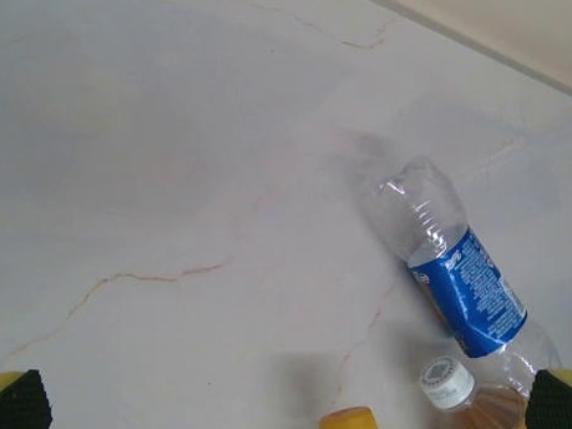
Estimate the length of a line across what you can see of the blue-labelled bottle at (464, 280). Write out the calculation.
Real span ~ 5.0 cm
Opposite edges: (433, 302), (492, 262)
Apparent span = sqrt((492 - 433)**2 + (302 - 262)**2) = 71 px
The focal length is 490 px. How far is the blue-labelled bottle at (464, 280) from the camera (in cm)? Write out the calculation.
Distance from the camera = focal length * real span / apparent span = 490 * 5.0 / 71 = 34.5 cm
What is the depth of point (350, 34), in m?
0.434
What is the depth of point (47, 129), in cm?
26.2
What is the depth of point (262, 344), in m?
0.287
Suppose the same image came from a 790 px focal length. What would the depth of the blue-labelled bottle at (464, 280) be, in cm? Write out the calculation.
Distance from the camera = focal length * real span / apparent span = 790 * 5.0 / 71 = 55.6 cm
